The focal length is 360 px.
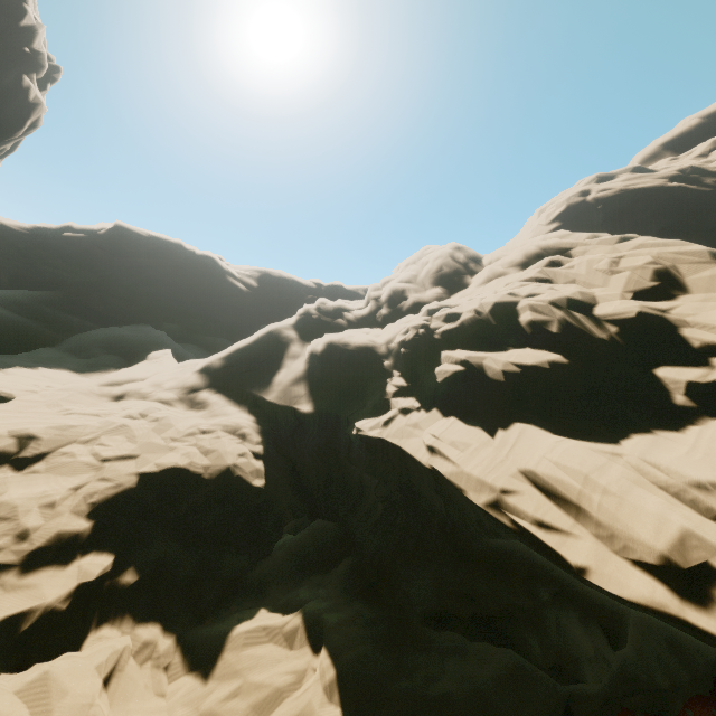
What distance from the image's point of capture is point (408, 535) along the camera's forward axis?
16547 mm

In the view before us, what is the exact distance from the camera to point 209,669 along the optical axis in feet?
40.8

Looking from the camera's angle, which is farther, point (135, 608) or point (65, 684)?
point (135, 608)

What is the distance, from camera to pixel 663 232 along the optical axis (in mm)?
49812

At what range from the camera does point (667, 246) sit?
16.5 m

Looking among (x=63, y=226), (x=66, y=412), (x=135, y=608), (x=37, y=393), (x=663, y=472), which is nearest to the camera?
(x=663, y=472)

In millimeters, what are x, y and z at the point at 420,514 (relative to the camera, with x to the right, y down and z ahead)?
(2695, 6774, 15539)

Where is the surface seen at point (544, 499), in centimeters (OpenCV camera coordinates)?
(504, 383, 968)

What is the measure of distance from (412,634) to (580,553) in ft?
33.6

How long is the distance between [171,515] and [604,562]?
658 inches

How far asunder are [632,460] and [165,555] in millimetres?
17186

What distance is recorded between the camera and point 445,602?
13.3 m

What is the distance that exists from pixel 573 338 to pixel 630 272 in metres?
5.49

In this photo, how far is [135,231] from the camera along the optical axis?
127ft

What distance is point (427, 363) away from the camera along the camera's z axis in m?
18.7

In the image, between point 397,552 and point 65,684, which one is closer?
point 65,684

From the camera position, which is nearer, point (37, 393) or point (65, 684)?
point (65, 684)

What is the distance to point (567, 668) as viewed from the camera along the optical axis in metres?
11.2

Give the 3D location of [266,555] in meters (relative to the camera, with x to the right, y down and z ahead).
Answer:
(-4.58, 9.93, 18.00)

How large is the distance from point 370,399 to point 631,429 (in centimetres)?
1211

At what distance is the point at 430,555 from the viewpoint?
15.1 metres

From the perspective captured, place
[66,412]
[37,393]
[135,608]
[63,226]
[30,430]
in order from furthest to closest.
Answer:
[63,226], [37,393], [66,412], [30,430], [135,608]

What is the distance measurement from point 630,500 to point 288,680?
1250 centimetres
